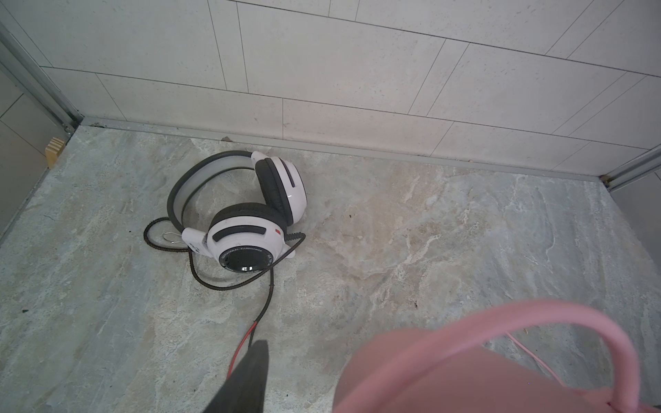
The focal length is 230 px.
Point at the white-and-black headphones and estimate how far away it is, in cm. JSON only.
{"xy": [242, 241], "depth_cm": 27.1}
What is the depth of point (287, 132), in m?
0.481
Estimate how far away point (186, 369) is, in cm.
28.3
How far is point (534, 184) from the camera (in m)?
0.504
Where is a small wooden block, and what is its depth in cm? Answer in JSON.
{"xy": [56, 145], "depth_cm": 39.4}
